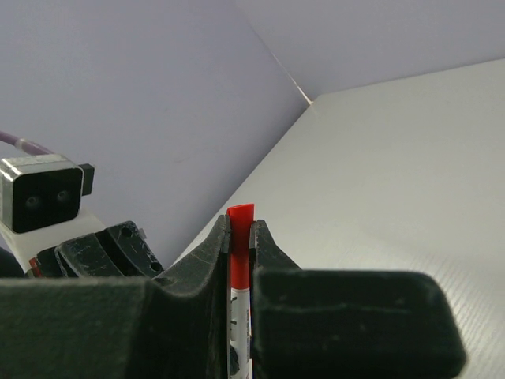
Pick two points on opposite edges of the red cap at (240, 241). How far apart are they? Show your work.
Actual size: about 4.0 cm
Edges: (240, 205), (240, 288)
Size in pixels = 288 - 205 = 83 px
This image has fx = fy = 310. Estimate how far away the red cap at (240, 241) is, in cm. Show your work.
Distance from the camera = focal length * actual size / size in pixels = 310 * 4.0 / 83 = 14.9 cm
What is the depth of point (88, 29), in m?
0.634
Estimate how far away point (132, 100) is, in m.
0.692
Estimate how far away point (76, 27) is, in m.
0.624
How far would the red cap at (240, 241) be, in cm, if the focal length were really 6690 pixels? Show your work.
Distance from the camera = focal length * actual size / size in pixels = 6690 * 4.0 / 83 = 322.4 cm
